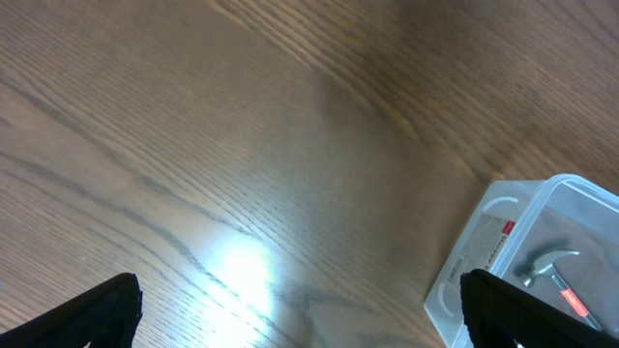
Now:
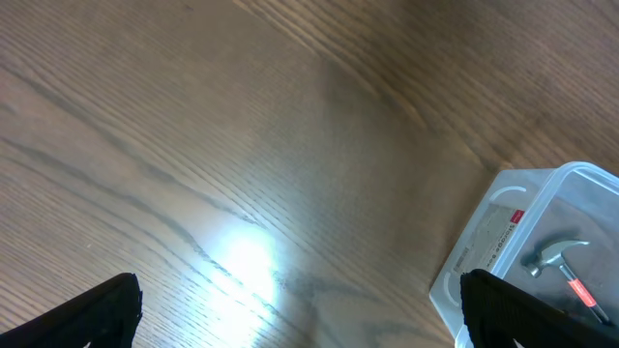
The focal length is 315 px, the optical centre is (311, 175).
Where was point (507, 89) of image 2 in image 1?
[497, 102]
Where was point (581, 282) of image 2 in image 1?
[573, 292]
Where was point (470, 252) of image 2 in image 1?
[464, 263]
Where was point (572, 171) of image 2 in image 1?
[560, 183]
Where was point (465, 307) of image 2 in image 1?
on the gripper
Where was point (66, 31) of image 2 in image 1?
[64, 45]
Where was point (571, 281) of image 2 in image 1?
[563, 291]
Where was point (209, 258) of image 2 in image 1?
[204, 270]
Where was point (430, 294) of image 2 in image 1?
[425, 305]
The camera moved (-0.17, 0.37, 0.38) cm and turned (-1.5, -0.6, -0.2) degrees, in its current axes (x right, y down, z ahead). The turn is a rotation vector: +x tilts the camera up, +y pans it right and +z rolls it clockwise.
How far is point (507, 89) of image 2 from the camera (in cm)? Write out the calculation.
Match in image 1: (497, 102)
Lens distortion: small
With the camera's turn undone = (497, 102) rotated by (1.5, 0.6, 0.2) degrees = (503, 93)
Parallax in x = 503 - 507 = -4 px, too small to triangulate
Depth ~ 33.2 cm
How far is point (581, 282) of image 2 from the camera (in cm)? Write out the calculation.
Match in image 1: (573, 292)
Lens distortion: small
With the camera's turn undone = (573, 292) rotated by (1.5, 0.6, 0.2) degrees = (576, 285)
Parallax in x = 576 - 581 = -5 px, too small to triangulate
Depth ~ 33.6 cm
